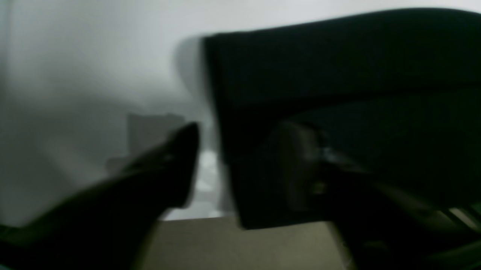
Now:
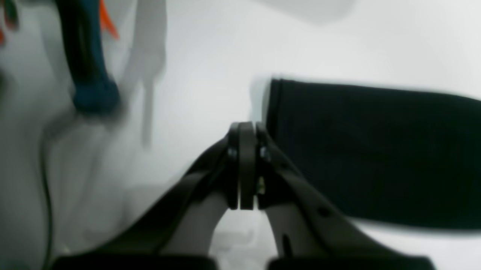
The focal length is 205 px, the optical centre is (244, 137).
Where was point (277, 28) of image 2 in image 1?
out of view
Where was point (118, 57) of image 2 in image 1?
out of view
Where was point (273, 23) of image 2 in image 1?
out of view
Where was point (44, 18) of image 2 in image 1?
out of view
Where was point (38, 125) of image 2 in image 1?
out of view
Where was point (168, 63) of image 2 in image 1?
out of view
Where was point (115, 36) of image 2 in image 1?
out of view
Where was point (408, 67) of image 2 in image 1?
out of view
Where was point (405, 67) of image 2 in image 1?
out of view
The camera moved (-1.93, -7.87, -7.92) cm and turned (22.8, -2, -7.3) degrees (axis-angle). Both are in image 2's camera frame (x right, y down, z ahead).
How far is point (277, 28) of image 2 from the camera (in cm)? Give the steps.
Same point in image 1: out of view, so can't triangulate
Depth by eye ≈ 24.7 cm
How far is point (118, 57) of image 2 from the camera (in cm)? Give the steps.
Same point in image 1: out of view, so can't triangulate
Depth by eye ≈ 25.8 cm
